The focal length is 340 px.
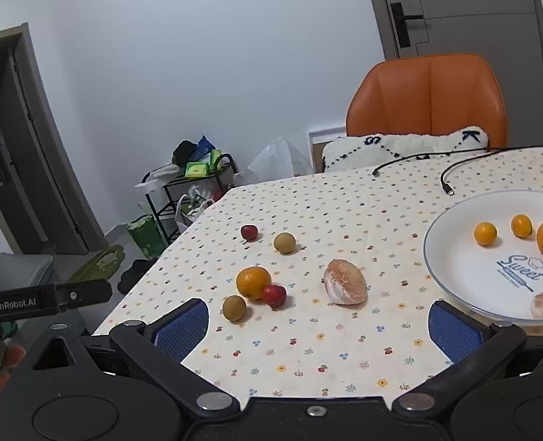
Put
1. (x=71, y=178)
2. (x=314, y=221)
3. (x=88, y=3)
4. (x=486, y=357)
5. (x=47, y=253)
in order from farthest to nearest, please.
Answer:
(x=47, y=253), (x=71, y=178), (x=88, y=3), (x=314, y=221), (x=486, y=357)

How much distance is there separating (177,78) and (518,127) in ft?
6.475

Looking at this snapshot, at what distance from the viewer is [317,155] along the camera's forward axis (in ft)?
5.908

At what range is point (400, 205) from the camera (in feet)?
1.482

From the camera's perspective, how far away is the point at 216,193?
2020 mm

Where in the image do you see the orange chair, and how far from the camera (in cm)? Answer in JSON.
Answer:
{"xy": [428, 100], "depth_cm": 85.9}

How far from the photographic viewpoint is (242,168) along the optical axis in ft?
6.916

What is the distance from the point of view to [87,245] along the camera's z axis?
2.746m

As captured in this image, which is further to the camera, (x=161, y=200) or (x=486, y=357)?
(x=161, y=200)

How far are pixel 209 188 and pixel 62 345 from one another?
197.8cm

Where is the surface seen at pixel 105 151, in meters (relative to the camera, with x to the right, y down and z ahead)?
(-1.316, -0.529, 2.446)

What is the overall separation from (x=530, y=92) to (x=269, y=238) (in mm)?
1674

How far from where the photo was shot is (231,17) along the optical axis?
65.41 inches

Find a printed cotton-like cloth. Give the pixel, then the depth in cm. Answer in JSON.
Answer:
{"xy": [352, 343], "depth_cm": 27.5}

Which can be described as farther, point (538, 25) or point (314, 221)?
point (538, 25)

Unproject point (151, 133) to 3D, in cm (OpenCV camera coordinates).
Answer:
(-83.4, -58.6, 221.5)

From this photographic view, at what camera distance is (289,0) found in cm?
152.2

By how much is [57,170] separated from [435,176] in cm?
280.4

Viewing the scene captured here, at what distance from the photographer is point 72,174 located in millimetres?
2436

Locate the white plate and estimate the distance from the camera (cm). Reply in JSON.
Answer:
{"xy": [459, 279], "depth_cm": 28.2}
